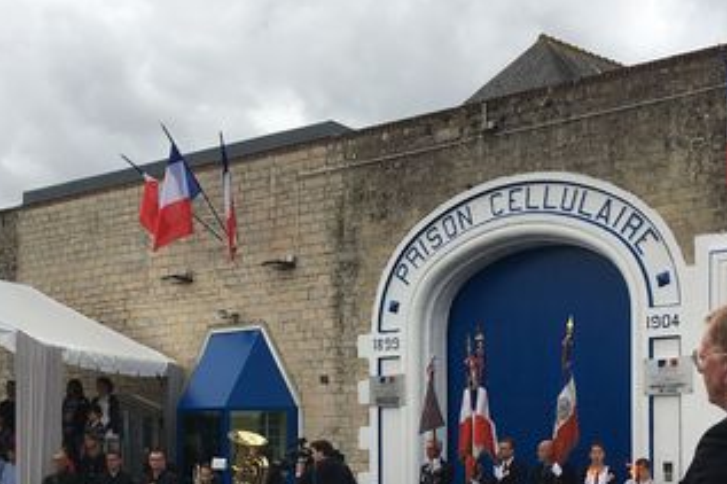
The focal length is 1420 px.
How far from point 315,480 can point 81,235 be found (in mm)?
8715

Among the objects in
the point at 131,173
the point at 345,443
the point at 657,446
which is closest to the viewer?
the point at 657,446

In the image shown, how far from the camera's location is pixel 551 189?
16.4m

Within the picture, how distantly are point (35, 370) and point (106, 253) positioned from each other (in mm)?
4981

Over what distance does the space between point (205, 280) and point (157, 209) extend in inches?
47.6

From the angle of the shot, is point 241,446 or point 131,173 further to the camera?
point 131,173

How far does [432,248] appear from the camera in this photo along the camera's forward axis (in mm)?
17504

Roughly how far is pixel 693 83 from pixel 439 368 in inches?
188

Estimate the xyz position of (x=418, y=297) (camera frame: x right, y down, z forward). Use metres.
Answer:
(0.68, 0.68, 17.57)

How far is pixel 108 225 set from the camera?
2165 centimetres

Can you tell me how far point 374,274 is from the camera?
18.1 m

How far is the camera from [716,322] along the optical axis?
11.8ft

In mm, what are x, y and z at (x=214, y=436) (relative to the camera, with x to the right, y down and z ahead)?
(-2067, 2701, 19607)

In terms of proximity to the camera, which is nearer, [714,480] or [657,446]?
[714,480]

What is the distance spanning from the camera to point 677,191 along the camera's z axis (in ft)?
50.2

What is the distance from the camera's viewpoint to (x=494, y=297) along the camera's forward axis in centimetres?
1746

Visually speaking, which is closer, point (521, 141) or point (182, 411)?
point (521, 141)

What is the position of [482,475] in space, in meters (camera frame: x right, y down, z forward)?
(1.36, 2.66, 16.12)

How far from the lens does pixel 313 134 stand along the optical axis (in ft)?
72.0

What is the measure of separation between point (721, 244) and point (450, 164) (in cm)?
386

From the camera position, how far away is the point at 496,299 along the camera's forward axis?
57.2 feet

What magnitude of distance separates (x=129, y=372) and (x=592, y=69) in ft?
33.9

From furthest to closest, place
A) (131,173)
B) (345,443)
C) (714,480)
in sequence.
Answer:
1. (131,173)
2. (345,443)
3. (714,480)
